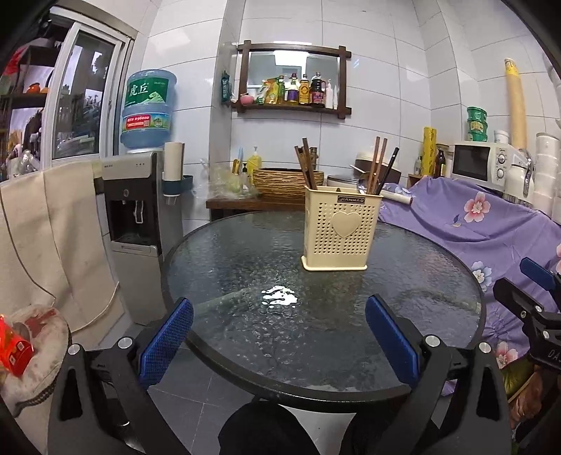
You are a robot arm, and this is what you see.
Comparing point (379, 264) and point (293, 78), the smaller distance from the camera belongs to point (379, 264).
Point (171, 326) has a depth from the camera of 0.08 m.
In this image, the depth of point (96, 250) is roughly 0.74 m.
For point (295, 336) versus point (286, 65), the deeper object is point (286, 65).
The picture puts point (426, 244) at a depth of 0.57 m.
